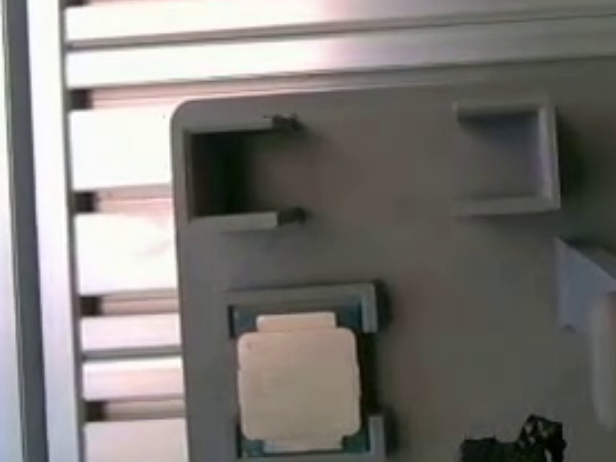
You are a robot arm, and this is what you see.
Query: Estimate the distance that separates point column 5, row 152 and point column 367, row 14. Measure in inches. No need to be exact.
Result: about 6 in
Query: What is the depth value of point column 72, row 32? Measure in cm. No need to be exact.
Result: about 35 cm
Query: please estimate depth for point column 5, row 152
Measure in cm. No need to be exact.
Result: about 36 cm
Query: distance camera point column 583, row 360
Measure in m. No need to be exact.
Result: about 0.32 m
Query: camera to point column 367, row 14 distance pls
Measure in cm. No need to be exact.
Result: about 33 cm
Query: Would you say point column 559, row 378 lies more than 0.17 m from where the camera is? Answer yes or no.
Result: yes
